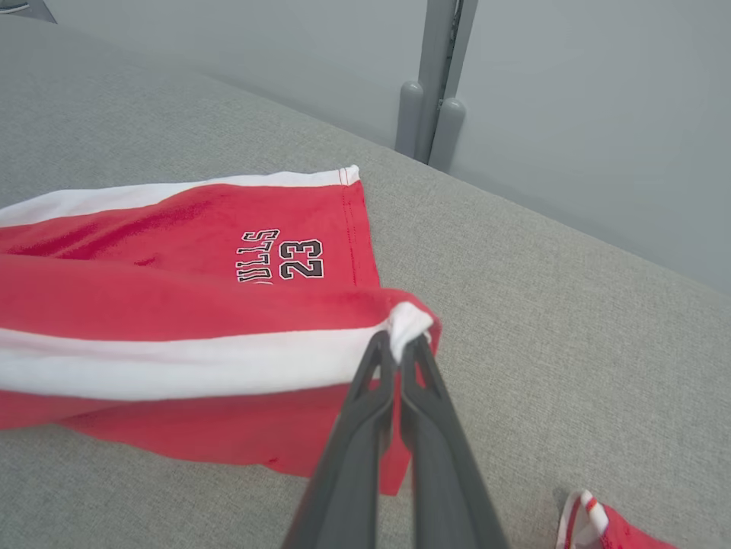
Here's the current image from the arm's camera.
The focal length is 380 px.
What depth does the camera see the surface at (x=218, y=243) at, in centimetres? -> Estimated at 28.5 centimetres.
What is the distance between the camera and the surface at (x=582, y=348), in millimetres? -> Around 263 millimetres.
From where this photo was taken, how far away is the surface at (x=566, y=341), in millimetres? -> I'd estimate 265 millimetres.
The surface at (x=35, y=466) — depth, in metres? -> The depth is 0.213 metres.
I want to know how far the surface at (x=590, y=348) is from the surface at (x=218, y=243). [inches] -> That's roughly 11.2 inches.
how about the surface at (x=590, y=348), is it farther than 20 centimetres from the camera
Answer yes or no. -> yes
